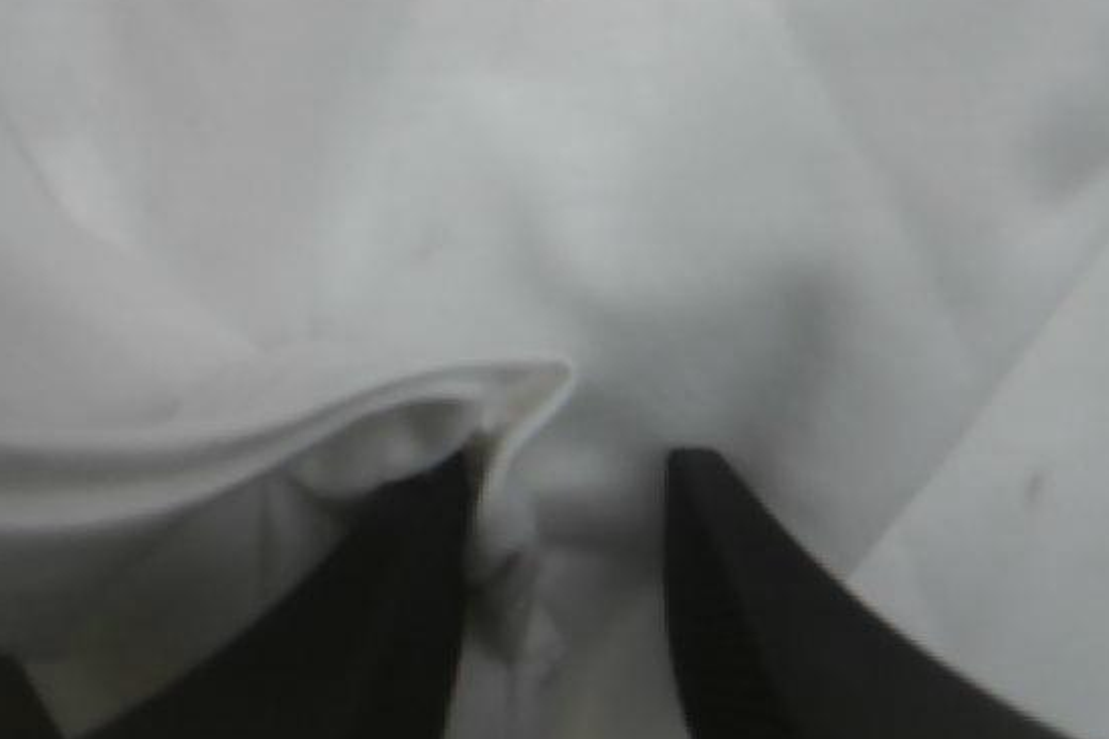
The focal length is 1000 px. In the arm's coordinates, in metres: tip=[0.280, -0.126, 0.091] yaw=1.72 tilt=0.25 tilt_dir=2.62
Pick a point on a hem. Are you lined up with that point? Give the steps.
Hem: pixel (514, 380)
Spot straight below the gripper: (561, 483)
Error right in the image: about -0.005 m
Error up in the image: about 0.014 m
Image right, in the arm's axes = (cos(yaw), sin(yaw)) = (cos(1.72), sin(1.72)) = (-0.149, 0.989)
Image up, in the arm's axes = (-sin(yaw), cos(yaw)) = (-0.989, -0.149)
Move = error right * image right + error up * image up = -0.005 * (-0.149, 0.989) + 0.014 * (-0.989, -0.149) = (-0.013, -0.007) m
Target = tip + move = (0.280, -0.126) + (-0.013, -0.007) = (0.267, -0.133) m
Distance to move = sqrt((-0.013)^2 + (-0.007)^2) = 0.015 m
Lined up (within 0.02 m)? 0.015 < 0.02, so yes
